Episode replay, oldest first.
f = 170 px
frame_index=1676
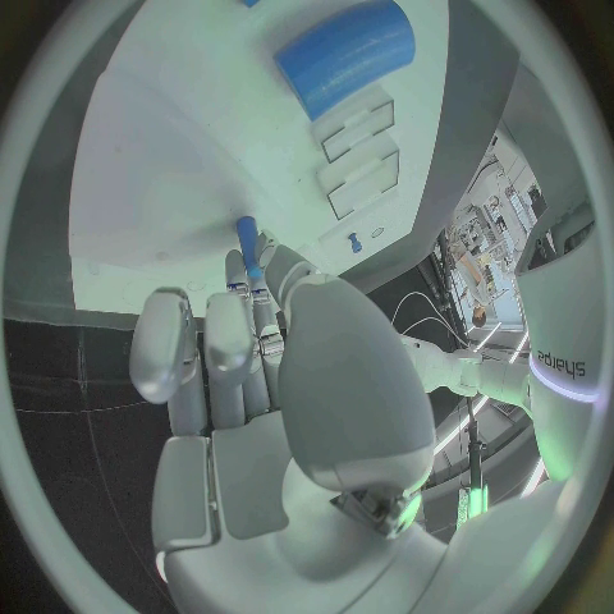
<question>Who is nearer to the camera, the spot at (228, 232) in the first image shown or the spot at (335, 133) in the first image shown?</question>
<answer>The spot at (335, 133) in the first image shown.</answer>
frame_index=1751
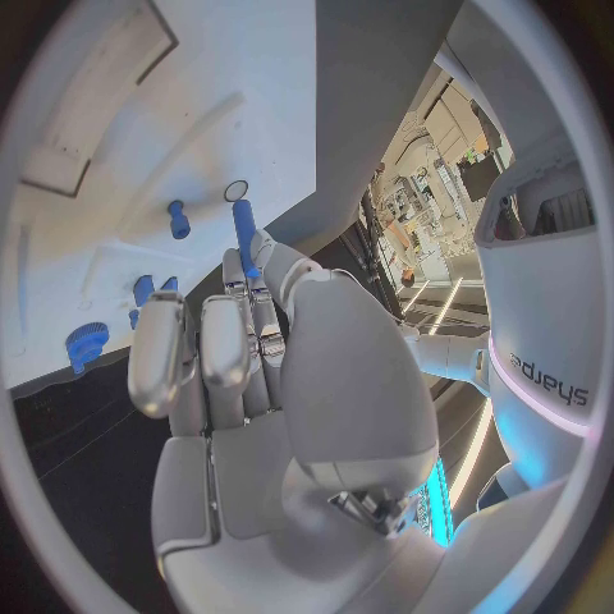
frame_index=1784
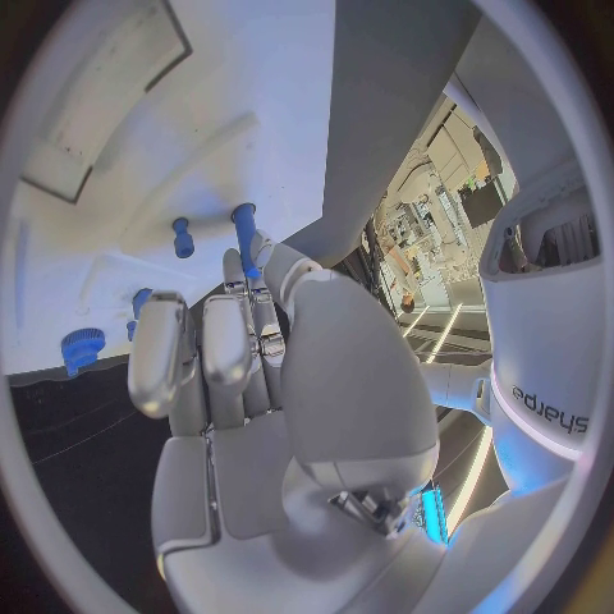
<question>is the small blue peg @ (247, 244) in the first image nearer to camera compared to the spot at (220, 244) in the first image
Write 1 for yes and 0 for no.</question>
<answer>1</answer>
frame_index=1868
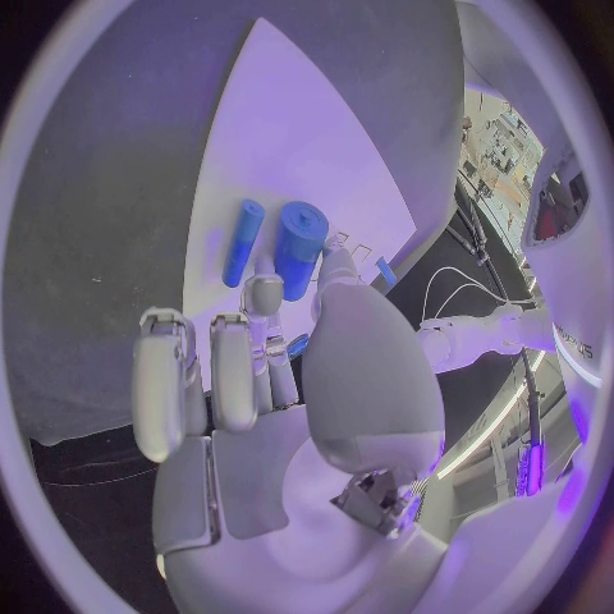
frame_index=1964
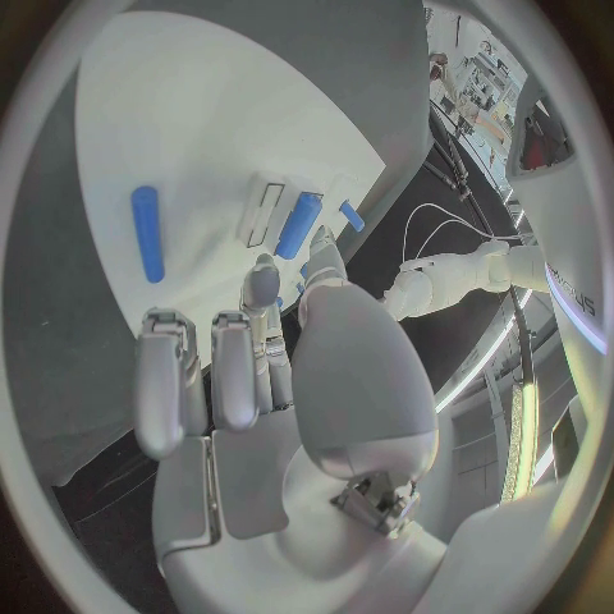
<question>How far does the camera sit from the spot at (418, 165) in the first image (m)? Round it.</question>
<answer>0.14 metres.</answer>
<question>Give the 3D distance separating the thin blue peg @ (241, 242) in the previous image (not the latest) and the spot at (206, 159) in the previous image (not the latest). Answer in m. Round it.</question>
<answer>0.04 metres.</answer>
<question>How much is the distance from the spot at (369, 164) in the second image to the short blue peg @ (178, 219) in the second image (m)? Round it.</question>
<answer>0.28 metres.</answer>
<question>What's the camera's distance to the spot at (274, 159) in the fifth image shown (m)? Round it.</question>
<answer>0.11 metres.</answer>
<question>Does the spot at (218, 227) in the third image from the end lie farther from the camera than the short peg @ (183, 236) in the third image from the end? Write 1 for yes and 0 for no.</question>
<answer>1</answer>
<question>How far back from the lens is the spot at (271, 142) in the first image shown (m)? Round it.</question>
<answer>0.09 metres.</answer>
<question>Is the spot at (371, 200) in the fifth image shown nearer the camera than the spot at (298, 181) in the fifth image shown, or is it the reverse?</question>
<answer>The spot at (298, 181) in the fifth image shown.</answer>
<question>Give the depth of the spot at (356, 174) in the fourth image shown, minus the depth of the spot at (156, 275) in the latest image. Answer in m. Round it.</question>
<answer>0.04 metres.</answer>
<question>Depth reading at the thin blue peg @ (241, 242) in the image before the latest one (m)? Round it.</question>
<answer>0.09 metres.</answer>
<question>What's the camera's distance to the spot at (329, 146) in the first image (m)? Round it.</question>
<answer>0.10 metres.</answer>
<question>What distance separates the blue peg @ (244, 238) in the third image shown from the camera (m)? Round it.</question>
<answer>0.12 metres.</answer>
